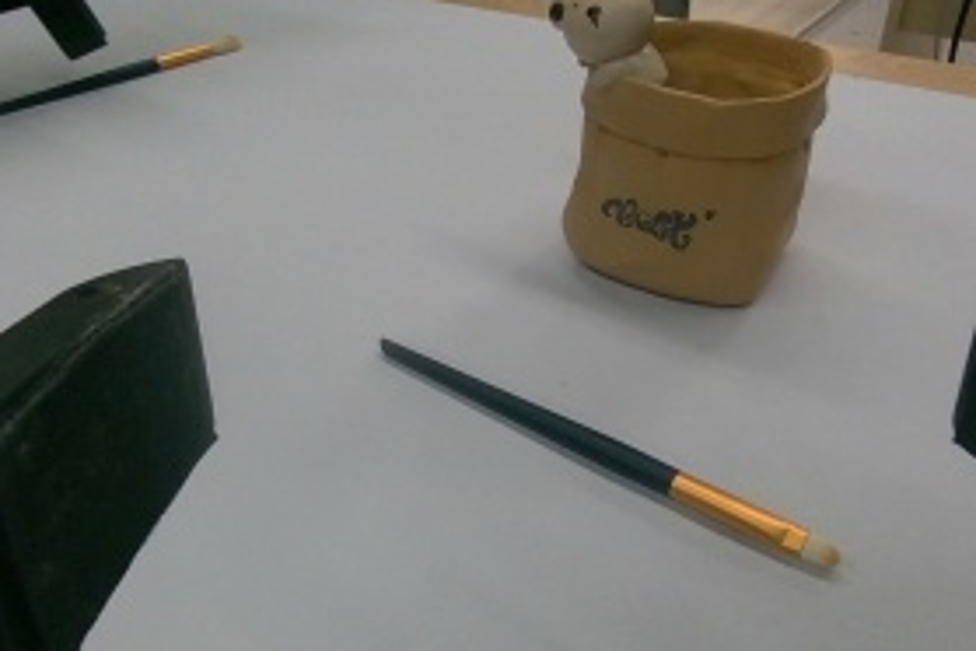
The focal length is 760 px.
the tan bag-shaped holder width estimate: 7 centimeters.
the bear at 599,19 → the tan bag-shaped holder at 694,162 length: 5 centimeters.
